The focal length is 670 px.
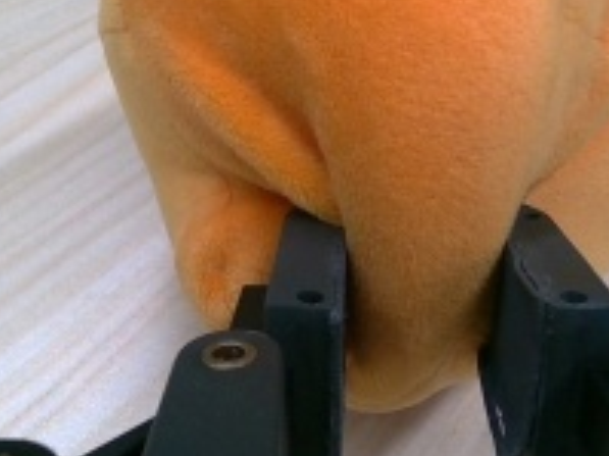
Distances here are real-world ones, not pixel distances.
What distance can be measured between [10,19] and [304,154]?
18.2 centimetres

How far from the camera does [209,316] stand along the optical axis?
0.385 ft

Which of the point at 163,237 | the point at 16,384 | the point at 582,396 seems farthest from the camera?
the point at 163,237

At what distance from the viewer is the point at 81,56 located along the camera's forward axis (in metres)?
0.221

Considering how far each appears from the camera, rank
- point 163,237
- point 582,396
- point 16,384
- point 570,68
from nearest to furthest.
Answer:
point 582,396, point 570,68, point 16,384, point 163,237

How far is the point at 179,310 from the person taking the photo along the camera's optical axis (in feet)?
0.529

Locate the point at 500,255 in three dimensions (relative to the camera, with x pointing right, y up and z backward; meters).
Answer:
(0.027, -0.004, -0.091)

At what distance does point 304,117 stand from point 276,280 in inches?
0.89

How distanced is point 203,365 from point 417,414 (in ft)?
0.289

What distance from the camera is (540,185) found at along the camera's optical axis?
0.325ft

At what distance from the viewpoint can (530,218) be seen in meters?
0.096

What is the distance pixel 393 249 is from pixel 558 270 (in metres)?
0.021

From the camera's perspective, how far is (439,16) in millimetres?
91

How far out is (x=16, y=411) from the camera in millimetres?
144

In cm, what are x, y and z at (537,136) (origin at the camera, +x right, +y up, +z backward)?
(3.1, 1.2, -8.5)

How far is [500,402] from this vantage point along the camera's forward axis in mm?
89

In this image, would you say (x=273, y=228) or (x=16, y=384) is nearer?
(x=273, y=228)

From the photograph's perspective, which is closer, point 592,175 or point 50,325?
point 592,175

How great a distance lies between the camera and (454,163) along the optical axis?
0.082m

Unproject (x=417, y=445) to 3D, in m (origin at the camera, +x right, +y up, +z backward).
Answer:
(0.025, -0.047, -0.142)

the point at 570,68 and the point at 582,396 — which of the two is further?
the point at 570,68

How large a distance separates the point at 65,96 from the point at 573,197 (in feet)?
0.525
